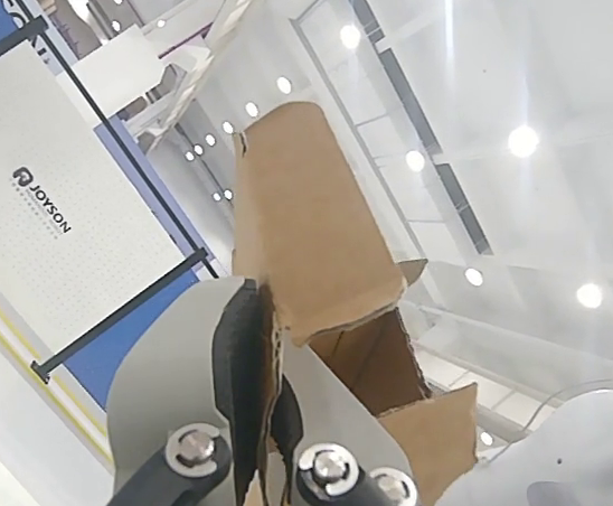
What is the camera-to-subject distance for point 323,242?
0.361 ft

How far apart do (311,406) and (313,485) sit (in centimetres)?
2.2

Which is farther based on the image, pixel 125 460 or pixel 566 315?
pixel 566 315

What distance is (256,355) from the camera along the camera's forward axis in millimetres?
119

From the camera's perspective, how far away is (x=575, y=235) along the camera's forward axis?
498.9 centimetres

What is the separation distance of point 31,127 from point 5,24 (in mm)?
499

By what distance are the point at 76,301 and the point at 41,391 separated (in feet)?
1.71

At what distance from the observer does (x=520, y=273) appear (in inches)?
228.45

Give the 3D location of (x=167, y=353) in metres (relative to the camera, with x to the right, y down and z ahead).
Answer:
(-0.029, 0.021, 0.108)

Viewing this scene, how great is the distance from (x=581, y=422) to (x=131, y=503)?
1.880ft

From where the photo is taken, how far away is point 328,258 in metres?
0.11

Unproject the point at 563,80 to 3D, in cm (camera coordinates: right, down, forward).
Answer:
(183.2, -122.6, 411.7)

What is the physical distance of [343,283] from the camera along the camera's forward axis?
10.4 centimetres

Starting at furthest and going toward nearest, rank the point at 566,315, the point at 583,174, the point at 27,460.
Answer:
the point at 566,315
the point at 583,174
the point at 27,460

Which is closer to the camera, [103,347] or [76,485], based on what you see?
[76,485]

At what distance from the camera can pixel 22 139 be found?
2.69m

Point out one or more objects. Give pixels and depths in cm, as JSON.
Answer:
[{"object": "carton", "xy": [305, 234], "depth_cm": 11.2}]

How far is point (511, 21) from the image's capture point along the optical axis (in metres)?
4.13
